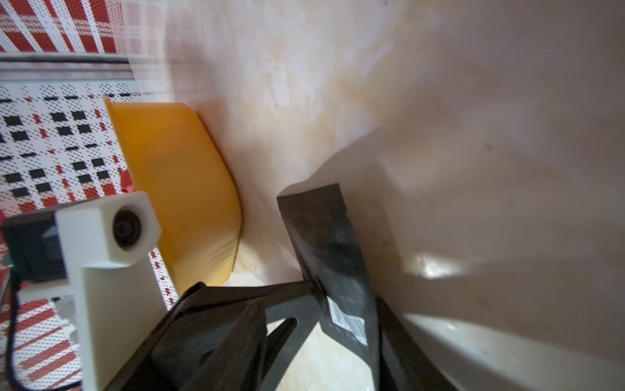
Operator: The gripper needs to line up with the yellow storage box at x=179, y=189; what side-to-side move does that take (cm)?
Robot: Left 9.9 centimetres
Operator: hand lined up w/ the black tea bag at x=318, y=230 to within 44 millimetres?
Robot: Yes
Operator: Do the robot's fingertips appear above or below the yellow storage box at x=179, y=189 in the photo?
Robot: Below
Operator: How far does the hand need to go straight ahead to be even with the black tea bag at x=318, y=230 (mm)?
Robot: Approximately 27 millimetres
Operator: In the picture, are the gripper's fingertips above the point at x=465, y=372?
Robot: Yes
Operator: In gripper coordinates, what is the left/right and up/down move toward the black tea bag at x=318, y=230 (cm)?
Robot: Right 0.2 centimetres; up 2.4 centimetres
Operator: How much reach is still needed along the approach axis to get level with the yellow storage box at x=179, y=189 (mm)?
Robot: Approximately 81 millimetres
